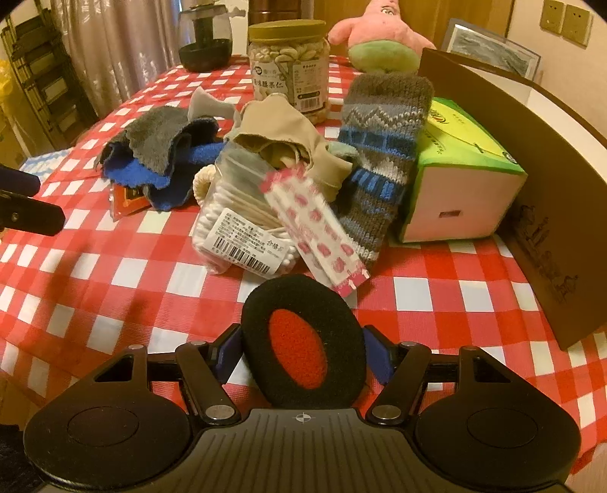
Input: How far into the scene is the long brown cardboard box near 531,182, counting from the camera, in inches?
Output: About 6.6in from the camera.
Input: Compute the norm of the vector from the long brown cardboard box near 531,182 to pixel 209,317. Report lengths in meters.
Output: Best guess: 0.268m.
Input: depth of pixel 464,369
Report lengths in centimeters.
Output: 7.1cm, roughly.
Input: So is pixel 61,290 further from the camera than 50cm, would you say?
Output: No
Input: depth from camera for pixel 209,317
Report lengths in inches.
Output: 7.1in, roughly.
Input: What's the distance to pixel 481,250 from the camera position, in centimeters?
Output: Roughly 21.2cm from the viewpoint.
